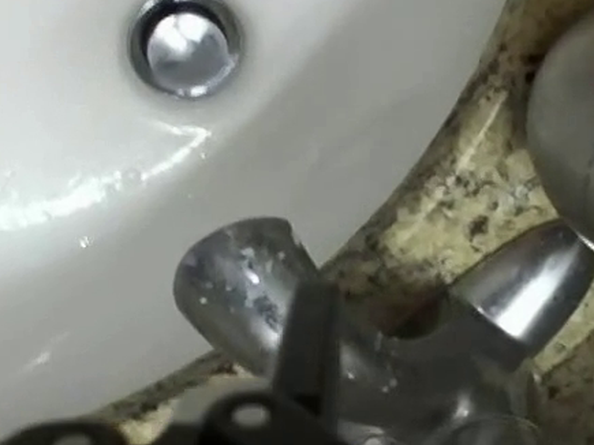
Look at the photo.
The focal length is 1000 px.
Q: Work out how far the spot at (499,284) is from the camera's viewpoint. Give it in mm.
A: 381
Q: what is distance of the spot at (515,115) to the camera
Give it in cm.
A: 35.2
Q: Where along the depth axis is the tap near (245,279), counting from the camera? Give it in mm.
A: 286
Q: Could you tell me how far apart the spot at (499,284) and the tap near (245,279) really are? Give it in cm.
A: 13.3
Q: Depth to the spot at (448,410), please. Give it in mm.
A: 337
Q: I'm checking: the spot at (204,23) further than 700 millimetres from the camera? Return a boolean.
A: false
